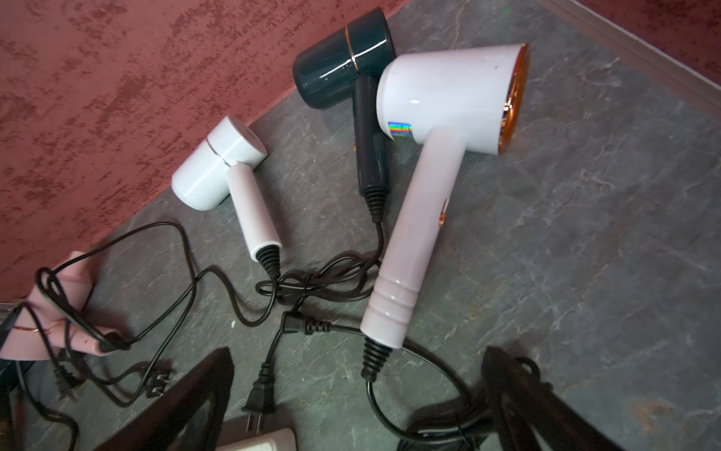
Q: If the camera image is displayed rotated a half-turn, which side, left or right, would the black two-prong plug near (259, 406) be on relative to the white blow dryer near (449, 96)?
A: Right
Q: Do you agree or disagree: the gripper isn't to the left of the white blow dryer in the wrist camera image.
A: Disagree
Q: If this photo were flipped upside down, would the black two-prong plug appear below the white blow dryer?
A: No
